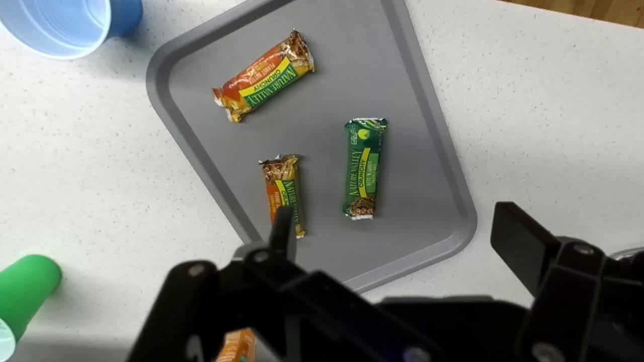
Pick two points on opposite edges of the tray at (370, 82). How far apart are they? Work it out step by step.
Actual span ≈ 30.5 cm
Opposite edges: (203, 181), (437, 100)
Apparent span = √((437 - 203)² + (181 - 100)²) = 248 px
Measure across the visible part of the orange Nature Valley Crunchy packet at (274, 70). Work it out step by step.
Actual span ≈ 11.7 cm
Opposite edges: (224, 107), (307, 47)
Apparent span = √((307 - 224)² + (107 - 47)²) = 102 px
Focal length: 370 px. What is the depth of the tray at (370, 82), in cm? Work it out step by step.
Distance from the camera = focal length · actual span / apparent span = 370 · 30.5 / 248 = 45.5 cm
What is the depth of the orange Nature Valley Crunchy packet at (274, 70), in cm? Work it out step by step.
Distance from the camera = focal length · actual span / apparent span = 370 · 11.7 / 102 = 42.4 cm
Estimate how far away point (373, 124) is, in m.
0.451
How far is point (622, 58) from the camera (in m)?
0.447
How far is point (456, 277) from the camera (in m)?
0.560
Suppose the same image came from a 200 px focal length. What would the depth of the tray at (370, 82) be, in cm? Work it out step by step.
Distance from the camera = focal length · actual span / apparent span = 200 · 30.5 / 248 = 24.6 cm
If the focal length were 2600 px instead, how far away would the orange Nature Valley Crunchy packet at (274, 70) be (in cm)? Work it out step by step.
Distance from the camera = focal length · actual span / apparent span = 2600 · 11.7 / 102 = 298.2 cm
